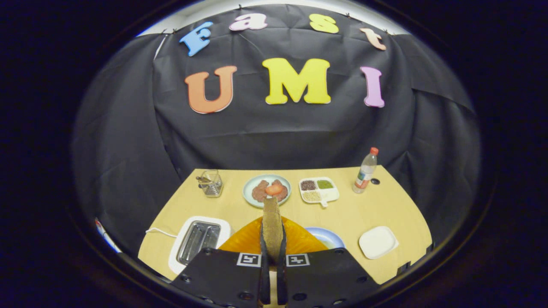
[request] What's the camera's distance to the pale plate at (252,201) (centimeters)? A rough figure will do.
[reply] Its depth is about 51 centimeters.
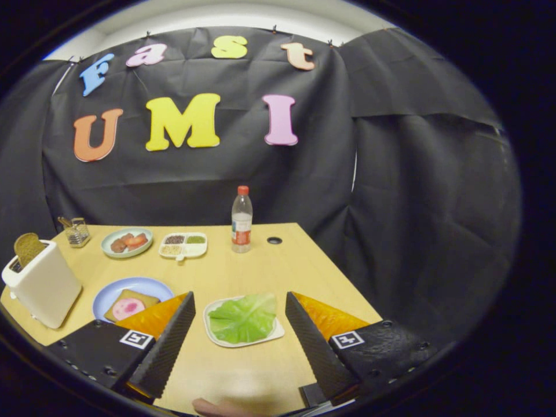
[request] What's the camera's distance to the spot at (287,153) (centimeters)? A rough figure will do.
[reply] Its depth is about 89 centimeters.
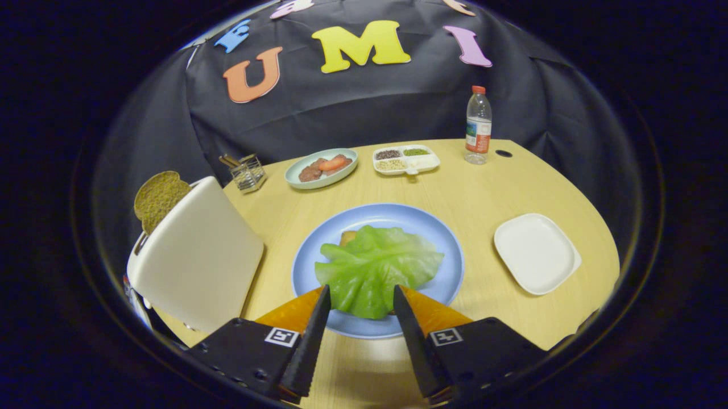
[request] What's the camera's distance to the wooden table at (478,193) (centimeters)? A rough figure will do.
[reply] Its depth is about 32 centimeters.
